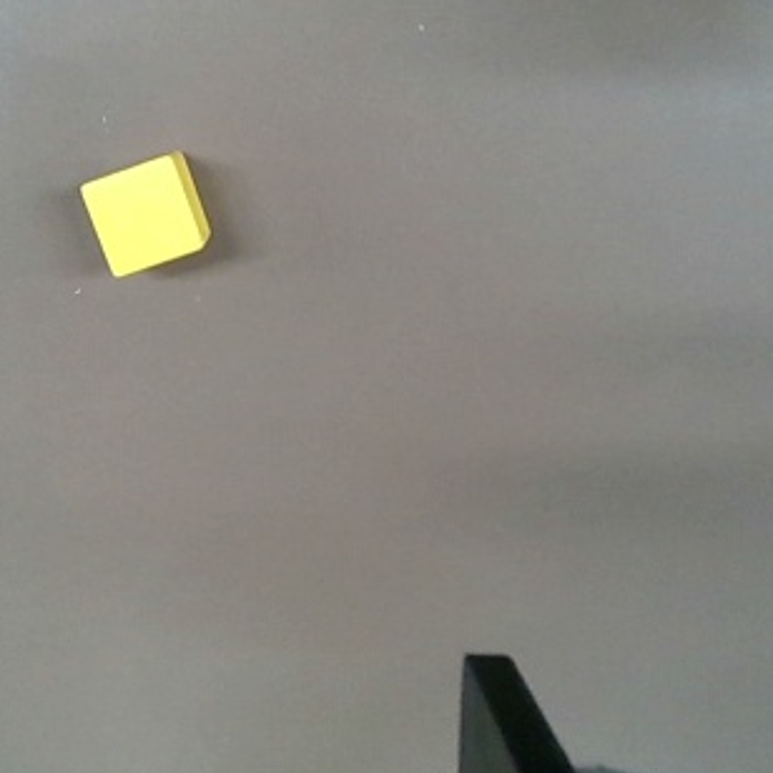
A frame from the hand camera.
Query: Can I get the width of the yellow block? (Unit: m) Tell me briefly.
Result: Approximately 0.053 m.
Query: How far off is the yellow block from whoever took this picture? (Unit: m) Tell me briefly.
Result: Looks like 0.477 m.
